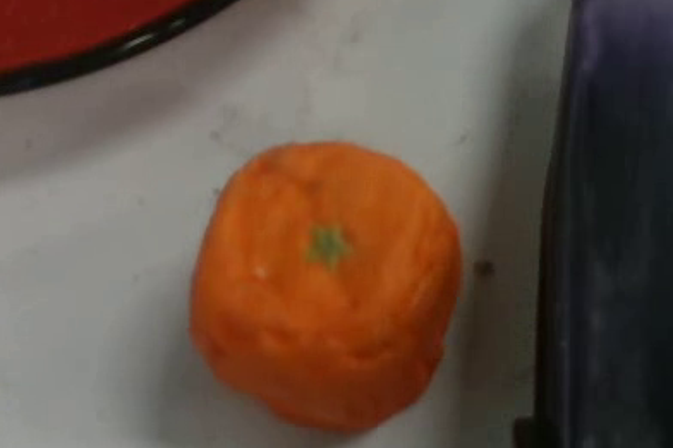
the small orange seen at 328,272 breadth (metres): 0.055
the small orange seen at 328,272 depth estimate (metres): 0.206
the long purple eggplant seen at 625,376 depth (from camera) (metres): 0.177
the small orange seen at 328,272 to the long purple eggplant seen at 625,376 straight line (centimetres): 6.5
